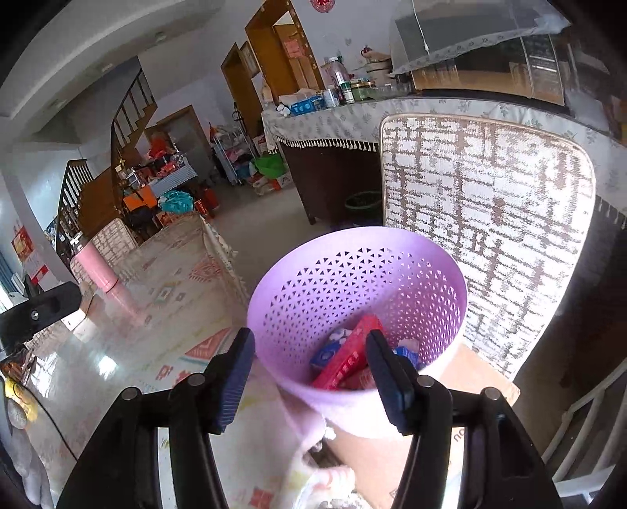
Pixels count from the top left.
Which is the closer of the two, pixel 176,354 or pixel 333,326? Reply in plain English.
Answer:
Checking pixel 176,354 against pixel 333,326, the one with less depth is pixel 176,354.
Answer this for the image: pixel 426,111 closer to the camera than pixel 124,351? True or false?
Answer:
false
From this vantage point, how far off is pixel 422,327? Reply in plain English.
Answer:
From where the picture was taken, pixel 422,327 is about 0.313 m away.
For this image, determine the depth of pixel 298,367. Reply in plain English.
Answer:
The camera's distance to pixel 298,367 comes out to 0.297 m.
